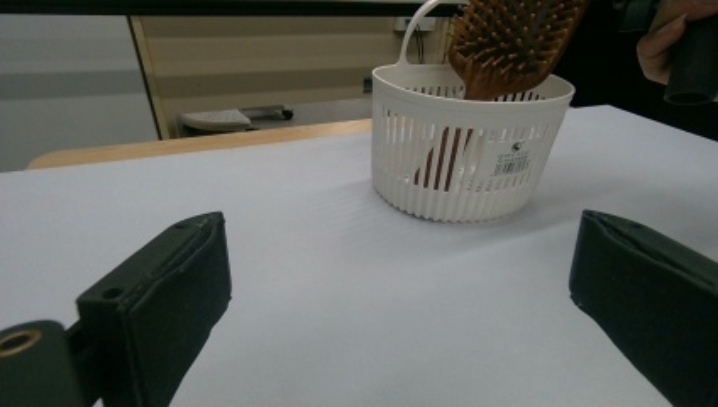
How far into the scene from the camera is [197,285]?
7.7 cm

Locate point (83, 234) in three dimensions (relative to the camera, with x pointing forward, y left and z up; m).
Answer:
(0.262, 0.198, -0.022)

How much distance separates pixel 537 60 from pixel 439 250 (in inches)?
6.10

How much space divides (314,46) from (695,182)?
126.8cm

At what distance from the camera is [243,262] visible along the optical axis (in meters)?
0.246

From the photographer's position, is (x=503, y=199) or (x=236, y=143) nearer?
(x=503, y=199)

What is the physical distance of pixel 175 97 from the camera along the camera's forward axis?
1.287m

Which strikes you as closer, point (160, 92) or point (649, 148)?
point (649, 148)

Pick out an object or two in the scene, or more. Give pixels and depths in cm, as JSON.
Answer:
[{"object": "basket", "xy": [469, 180], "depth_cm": 26.8}]

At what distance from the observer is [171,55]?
120.9 cm

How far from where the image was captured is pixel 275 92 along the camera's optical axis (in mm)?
1423

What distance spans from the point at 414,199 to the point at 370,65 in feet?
4.435

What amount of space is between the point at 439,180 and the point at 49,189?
326 millimetres

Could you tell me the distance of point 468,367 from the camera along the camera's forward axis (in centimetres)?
18.7

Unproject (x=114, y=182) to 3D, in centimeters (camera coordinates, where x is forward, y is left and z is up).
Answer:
(32.6, 21.9, 1.9)

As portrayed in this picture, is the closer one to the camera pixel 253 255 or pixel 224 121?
pixel 253 255

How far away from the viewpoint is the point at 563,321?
0.215m

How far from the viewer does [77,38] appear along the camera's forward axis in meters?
1.064
